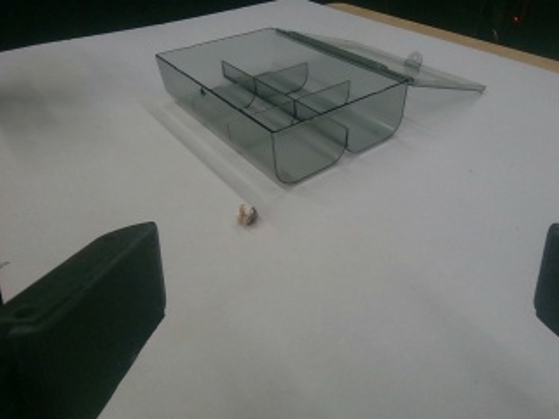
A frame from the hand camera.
Input: Work out how far the box at (282,96) is from the camera's viewpoint. A rough figure will do. Reply in plain English.
Output: The range from the camera to the box at (282,96) is 32 cm.
Input: depth check: the surface at (406,116) beyond the surface at (133,34)? Return a boolean.
Output: False
Input: Depth check: is the surface at (123,46) in front of the surface at (7,215) from the camera's point of view? Return a boolean.
Output: False
Input: How far away from the viewer does the surface at (44,49) sit? A rough figure will do. Reply in plain English.
Output: The surface at (44,49) lies at roughly 51 cm from the camera.
